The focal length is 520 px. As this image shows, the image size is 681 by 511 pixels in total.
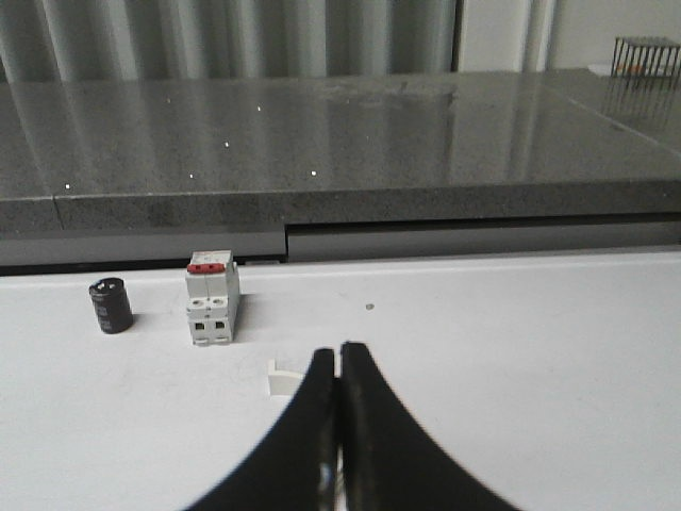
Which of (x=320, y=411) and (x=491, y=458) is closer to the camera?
(x=320, y=411)

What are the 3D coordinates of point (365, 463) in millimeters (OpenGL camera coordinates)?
(4, -30, -72)

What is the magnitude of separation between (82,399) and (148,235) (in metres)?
0.199

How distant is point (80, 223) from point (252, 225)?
17.7 centimetres

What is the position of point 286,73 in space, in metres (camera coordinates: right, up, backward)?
(-0.103, 0.346, -1.076)

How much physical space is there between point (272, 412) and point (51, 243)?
336 mm

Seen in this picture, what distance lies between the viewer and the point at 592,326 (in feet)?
1.632

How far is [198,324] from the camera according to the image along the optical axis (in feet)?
1.537

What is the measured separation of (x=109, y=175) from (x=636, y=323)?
563mm

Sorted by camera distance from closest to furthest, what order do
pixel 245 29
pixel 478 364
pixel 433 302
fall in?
pixel 478 364 < pixel 433 302 < pixel 245 29

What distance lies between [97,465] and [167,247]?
261mm

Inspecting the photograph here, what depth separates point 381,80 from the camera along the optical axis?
1.008 metres

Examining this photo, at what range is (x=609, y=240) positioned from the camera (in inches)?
24.21

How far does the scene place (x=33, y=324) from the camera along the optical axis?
0.509 m

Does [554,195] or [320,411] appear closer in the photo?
[320,411]

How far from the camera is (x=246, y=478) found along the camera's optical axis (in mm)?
67

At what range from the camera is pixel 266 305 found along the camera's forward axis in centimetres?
53.3

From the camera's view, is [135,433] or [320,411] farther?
[135,433]

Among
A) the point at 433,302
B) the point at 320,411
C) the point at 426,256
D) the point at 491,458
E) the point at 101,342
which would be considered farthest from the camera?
the point at 426,256

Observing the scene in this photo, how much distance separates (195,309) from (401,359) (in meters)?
0.186

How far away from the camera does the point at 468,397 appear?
420mm

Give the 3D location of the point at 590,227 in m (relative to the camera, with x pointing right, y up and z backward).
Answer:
(0.289, 0.018, -0.604)

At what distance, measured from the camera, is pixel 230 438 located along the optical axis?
389 mm
